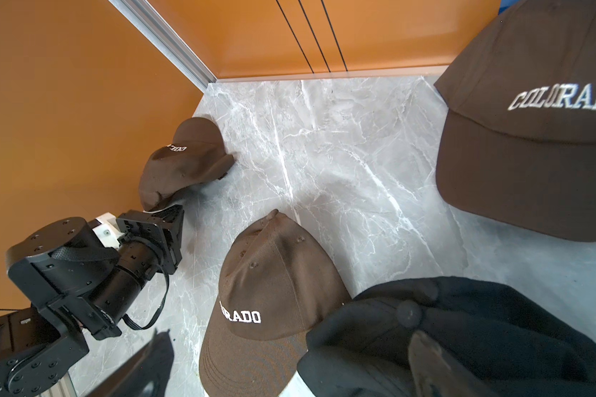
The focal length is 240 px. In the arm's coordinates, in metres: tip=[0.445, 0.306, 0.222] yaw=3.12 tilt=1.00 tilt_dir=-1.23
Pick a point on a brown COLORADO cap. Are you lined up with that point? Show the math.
Brown COLORADO cap: pixel (538, 156)
Spot straight below the gripper: (383, 337)
Offset right in the picture: about 0.160 m
Offset up in the picture: about 0.137 m
Picture right, in the arm's axes = (cos(yaw), sin(yaw)) = (cos(3.12), sin(3.12)) = (-1.000, 0.022)
Picture up, in the arm's axes = (-sin(yaw), cos(yaw)) = (-0.022, -1.000)
Move = offset right * picture right + offset up * picture up = 0.160 * (-1.000, 0.022) + 0.137 * (-0.022, -1.000) = (-0.163, -0.133) m
New position = tip + move = (0.445, 0.306) + (-0.163, -0.133) = (0.282, 0.173) m
Length of the move = sqrt((-0.163)^2 + (-0.133)^2) = 0.210 m
Lined up (within 0.02 m)? 0.210 >= 0.02, so no
